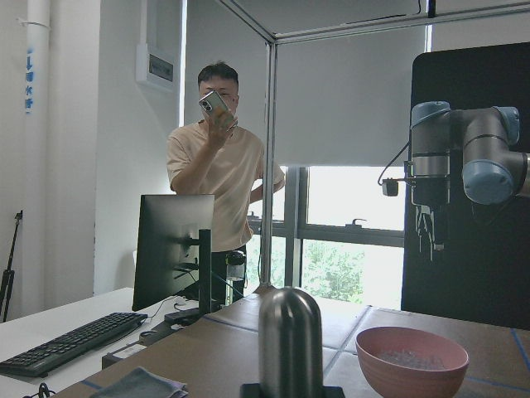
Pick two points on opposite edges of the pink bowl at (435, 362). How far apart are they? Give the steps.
True span ≈ 19.0 cm
Edges: (359, 362), (468, 362)
Span in pixels = 468 - 359 = 109 px
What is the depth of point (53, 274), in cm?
240.4
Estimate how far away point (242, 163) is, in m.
1.869
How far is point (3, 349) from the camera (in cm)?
107.5
